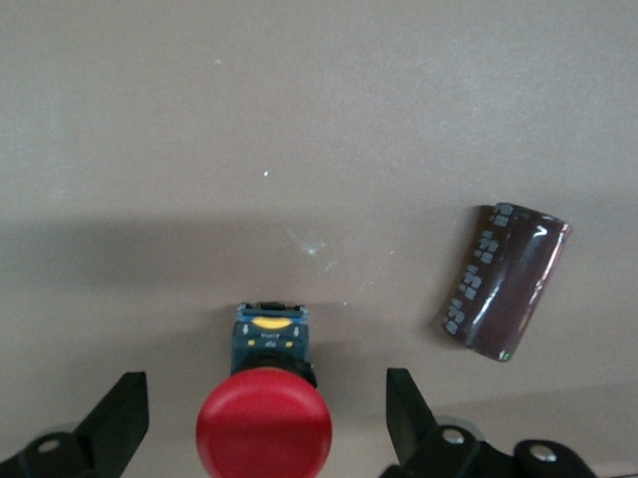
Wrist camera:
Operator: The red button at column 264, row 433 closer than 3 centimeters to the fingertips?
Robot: no
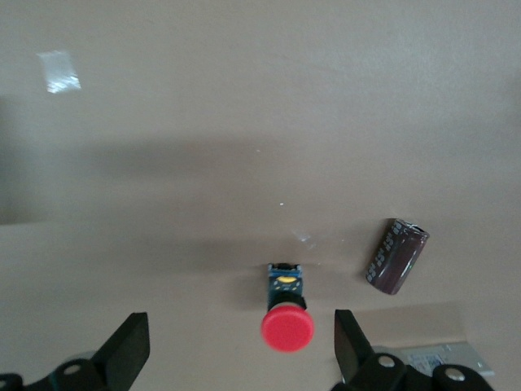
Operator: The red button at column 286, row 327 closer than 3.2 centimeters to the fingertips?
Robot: no
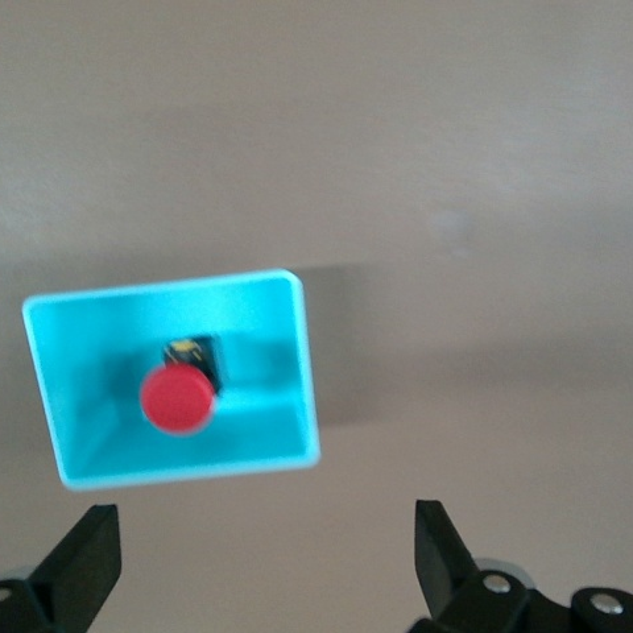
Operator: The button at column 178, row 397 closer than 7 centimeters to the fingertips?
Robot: no
